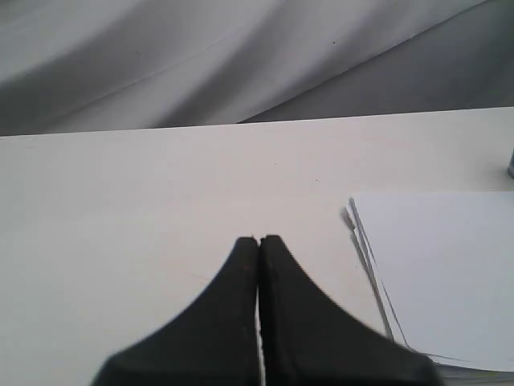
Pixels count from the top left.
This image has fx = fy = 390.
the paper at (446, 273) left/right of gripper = Right
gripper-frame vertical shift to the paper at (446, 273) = Down: 14.5 cm
